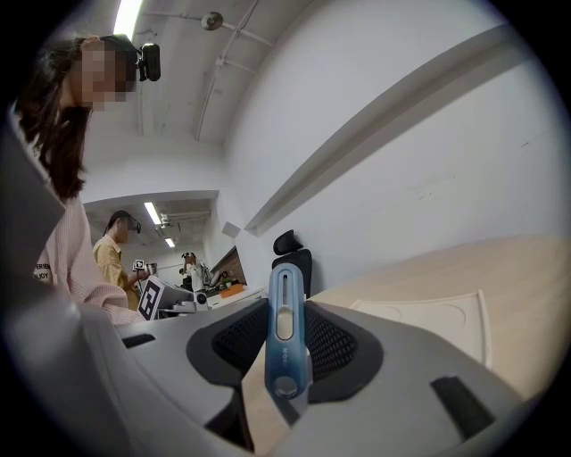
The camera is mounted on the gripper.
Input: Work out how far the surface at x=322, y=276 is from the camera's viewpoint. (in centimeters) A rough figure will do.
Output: 97 centimeters
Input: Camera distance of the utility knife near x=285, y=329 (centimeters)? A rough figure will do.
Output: 10 centimeters
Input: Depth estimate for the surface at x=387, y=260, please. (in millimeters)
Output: 604 millimeters
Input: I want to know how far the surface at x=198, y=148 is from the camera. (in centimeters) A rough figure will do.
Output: 166 centimeters
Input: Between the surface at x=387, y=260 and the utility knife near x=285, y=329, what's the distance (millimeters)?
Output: 746 millimeters
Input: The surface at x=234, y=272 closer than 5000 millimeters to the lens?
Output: yes
